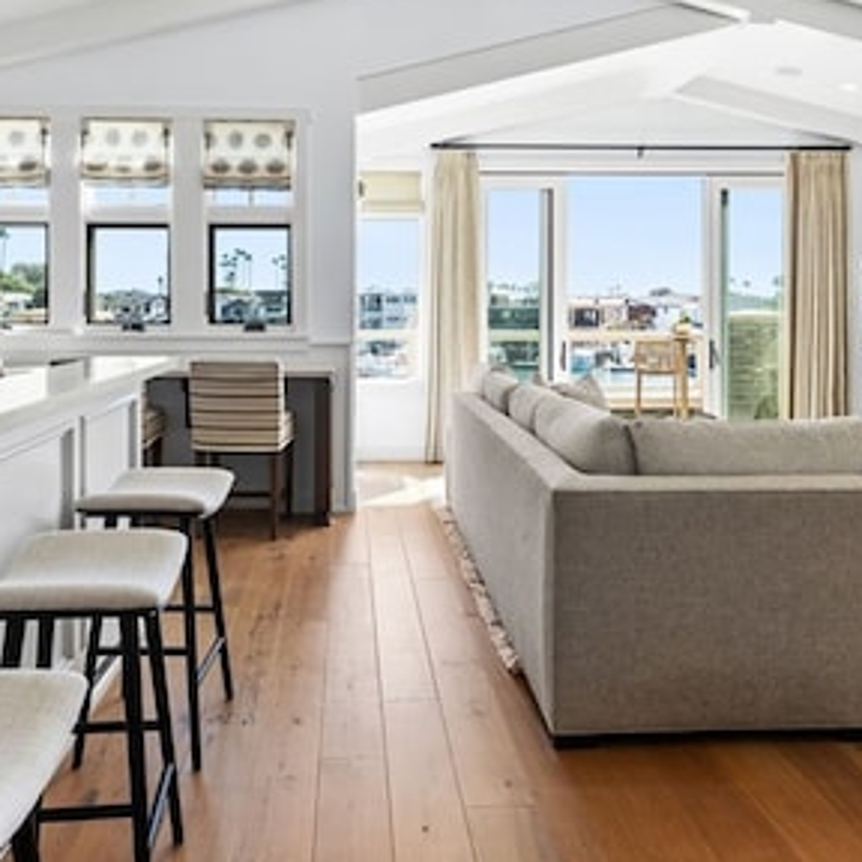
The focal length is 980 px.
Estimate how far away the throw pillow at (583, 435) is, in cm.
280.1
